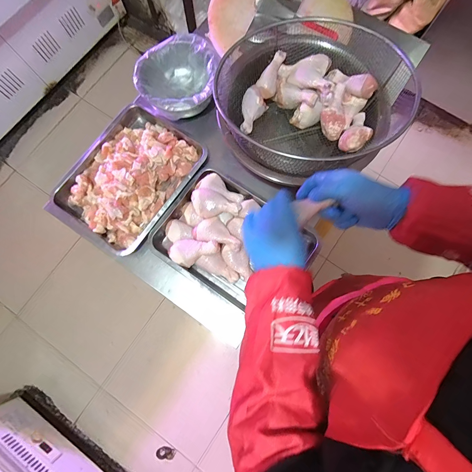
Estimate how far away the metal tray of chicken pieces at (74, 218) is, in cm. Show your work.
Edges: (169, 121), (82, 236)
Physical size ≈ 36.1 cm
Apparent size = √((169 − 82)² + (236 − 121)²) = 144 px
Focal length ≈ 270 px
Distance from the camera = focal length × physical size ÷ apparent size = 270 × 36.1 ÷ 144 = 67.7 cm
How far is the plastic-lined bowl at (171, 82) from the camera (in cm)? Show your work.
Edges: (177, 34), (177, 120)
Physical size ≈ 22.6 cm
Apparent size = 120 − 34 = 86 px
Distance from the camera = focal length × physical size ÷ apparent size = 270 × 22.6 ÷ 86 = 71.0 cm
